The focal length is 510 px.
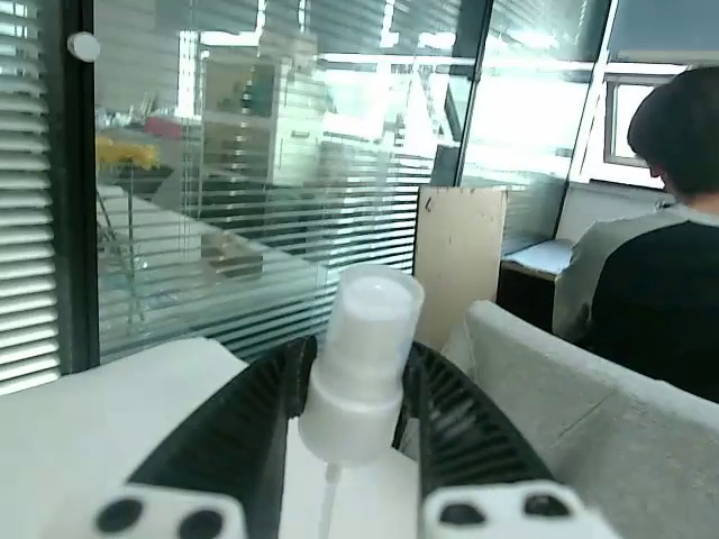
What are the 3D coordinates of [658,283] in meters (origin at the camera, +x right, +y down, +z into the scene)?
(0.484, 0.022, 0.845)

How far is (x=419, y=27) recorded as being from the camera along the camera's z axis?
1142 mm

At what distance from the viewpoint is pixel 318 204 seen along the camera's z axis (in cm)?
103.7

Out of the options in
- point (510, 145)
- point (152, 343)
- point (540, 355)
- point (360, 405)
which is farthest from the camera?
point (510, 145)

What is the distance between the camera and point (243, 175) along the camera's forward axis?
876 millimetres

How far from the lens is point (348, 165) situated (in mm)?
1077

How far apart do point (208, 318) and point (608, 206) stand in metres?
1.957

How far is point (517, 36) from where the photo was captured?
149.7 cm

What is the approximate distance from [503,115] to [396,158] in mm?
546

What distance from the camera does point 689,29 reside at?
81.49 inches

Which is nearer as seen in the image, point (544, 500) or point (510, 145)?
point (544, 500)

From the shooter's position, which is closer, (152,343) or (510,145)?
(152,343)

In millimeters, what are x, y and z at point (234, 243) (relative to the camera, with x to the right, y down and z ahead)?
(-236, -48, 899)

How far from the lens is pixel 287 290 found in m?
1.031

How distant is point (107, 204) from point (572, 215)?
6.921 ft

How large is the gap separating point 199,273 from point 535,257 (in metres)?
1.385

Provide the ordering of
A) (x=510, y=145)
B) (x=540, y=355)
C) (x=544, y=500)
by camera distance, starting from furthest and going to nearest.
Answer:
(x=510, y=145) > (x=540, y=355) > (x=544, y=500)

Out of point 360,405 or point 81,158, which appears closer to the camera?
point 360,405

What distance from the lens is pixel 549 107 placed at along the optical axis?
1805mm

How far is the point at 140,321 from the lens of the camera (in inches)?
31.38

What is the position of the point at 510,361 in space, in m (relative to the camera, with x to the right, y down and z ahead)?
(0.157, 0.100, 0.558)

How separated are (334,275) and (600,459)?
2.342 feet

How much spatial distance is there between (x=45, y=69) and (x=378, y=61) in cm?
65.6
